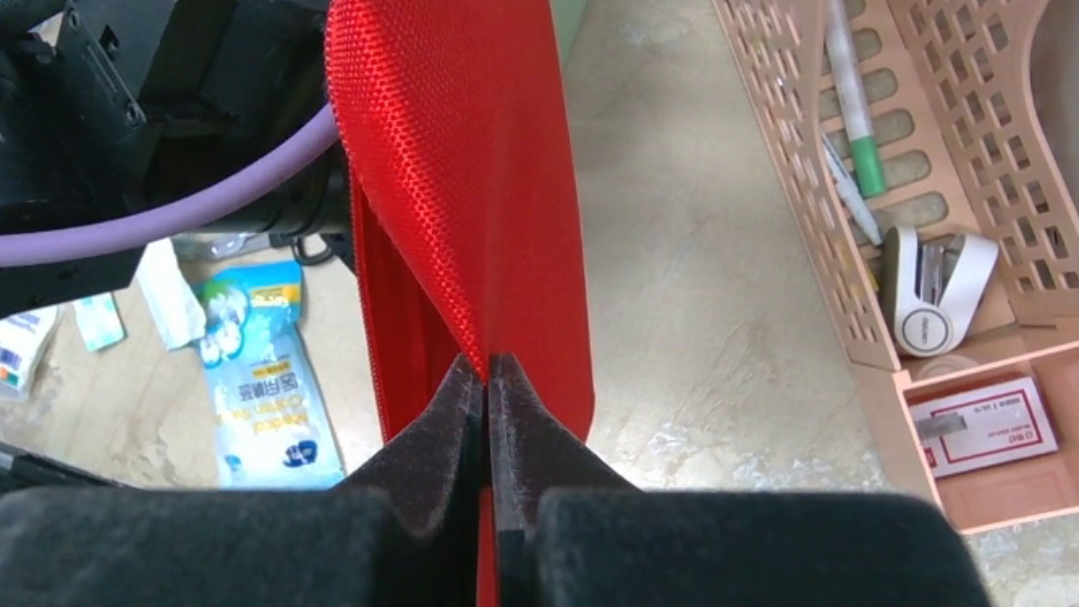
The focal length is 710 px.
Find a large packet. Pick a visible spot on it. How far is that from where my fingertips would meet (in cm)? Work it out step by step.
Where the fingertips would meet: pixel (486, 367), depth ≈ 15.0 cm
Large packet: pixel (277, 445), depth ≈ 45.3 cm
Ahead = object depth - fingertip depth = 45.3 - 15.0 = 30.3 cm
Right of the fingertips ≈ -13.8 cm
Down from the fingertips ≈ 8.2 cm
Total distance = sqrt(ahead^2 + right^2 + down^2) = sqrt(30.3^2 + (-13.8)^2 + 8.2^2) = 34.3 cm
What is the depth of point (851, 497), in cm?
3.5
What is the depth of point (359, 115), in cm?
11.1
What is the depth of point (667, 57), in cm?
40.7
